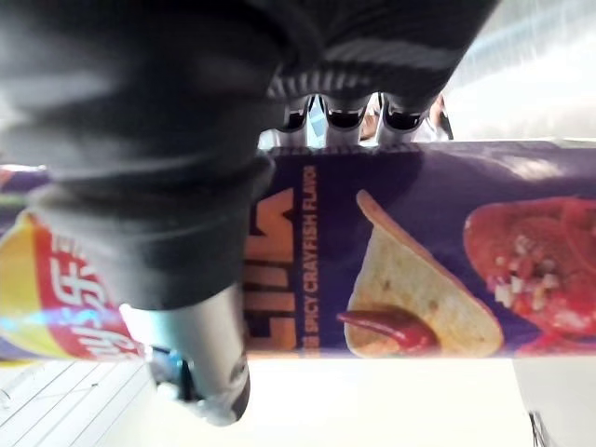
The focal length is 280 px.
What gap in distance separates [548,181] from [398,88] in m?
0.056

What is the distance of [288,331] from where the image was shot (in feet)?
0.279

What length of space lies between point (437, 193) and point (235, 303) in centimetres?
6.6

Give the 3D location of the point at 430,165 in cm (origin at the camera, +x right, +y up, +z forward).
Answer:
(4.3, 2.1, 8.7)

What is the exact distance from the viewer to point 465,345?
0.279ft

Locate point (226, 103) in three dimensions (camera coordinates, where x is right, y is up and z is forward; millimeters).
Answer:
(-10, 20, 44)

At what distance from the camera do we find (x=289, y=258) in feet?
0.273

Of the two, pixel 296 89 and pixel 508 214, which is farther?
pixel 508 214

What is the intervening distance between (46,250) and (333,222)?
84 millimetres

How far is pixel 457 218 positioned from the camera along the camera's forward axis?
83 millimetres

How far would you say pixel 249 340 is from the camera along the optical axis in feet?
0.279

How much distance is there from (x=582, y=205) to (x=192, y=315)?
0.362 ft

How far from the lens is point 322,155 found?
0.299 feet

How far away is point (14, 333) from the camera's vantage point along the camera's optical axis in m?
0.086

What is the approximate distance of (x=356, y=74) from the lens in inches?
2.40

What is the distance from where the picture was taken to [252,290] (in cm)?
8.4

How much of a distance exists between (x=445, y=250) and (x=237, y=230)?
60 millimetres

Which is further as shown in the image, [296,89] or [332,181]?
[332,181]

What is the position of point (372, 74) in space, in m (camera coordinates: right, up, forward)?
(0.018, 0.034, 0.061)

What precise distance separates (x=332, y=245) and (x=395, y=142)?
66 millimetres
